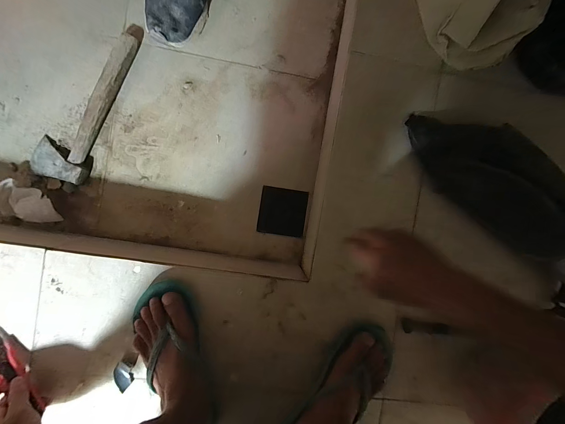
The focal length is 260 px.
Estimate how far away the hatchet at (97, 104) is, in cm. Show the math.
Edges: (132, 24), (69, 184)
Real size ≈ 33.2 cm
Size in the image = √((132 - 69)² + (184 - 24)²) = 172 px
Depth = focal length · real size / size in the image = 260 · 33.2 / 172 = 50.2 cm
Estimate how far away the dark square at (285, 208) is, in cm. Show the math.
Edges: (258, 209), (306, 216)
Real size ≈ 10.3 cm
Size in the image = √((306 - 258)² + (216 - 209)²) = 49 px
Depth = focal length · real size / size in the image = 260 · 10.3 / 49 = 54.7 cm
